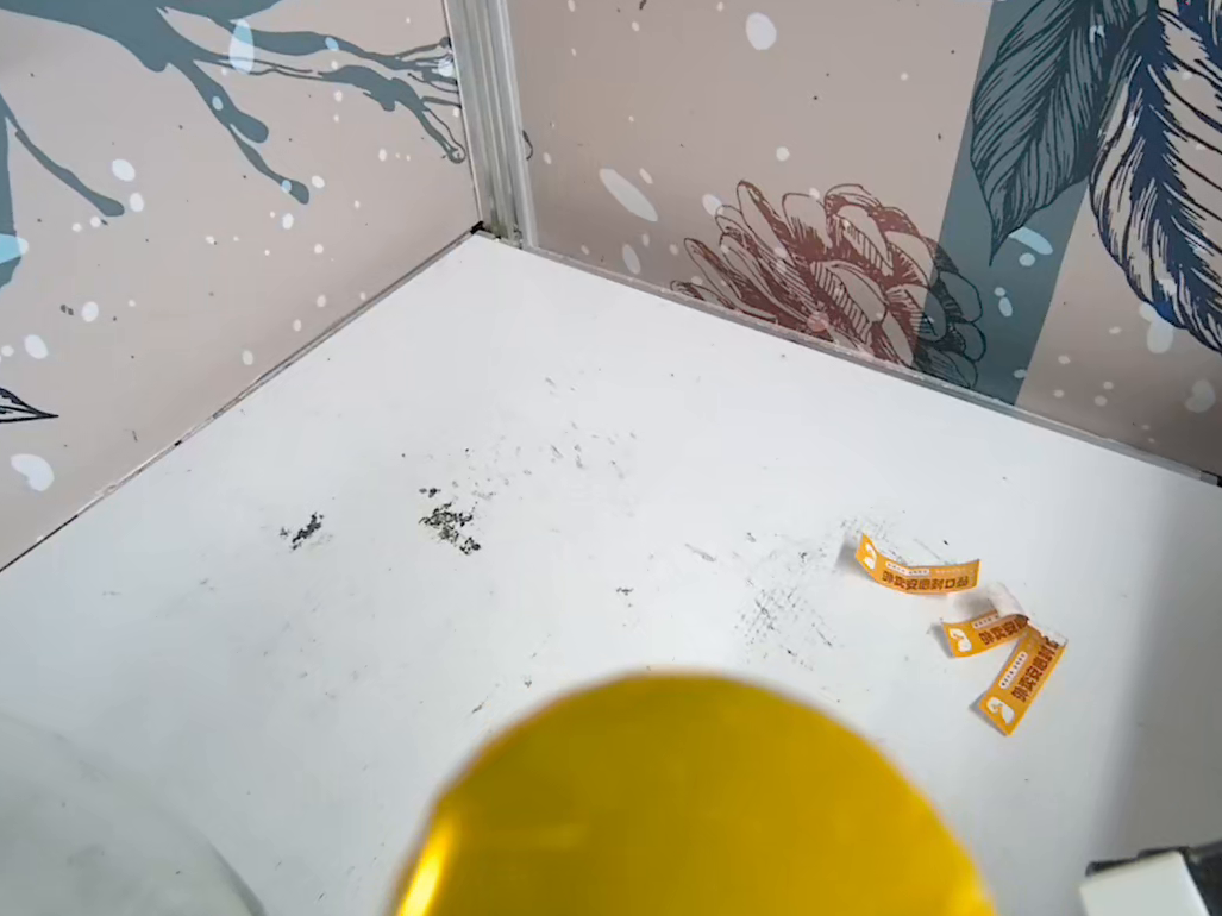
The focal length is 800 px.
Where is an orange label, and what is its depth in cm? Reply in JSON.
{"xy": [903, 576], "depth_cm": 47.5}
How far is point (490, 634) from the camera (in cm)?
46.0
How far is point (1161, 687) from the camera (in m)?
0.427
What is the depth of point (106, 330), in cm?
54.4
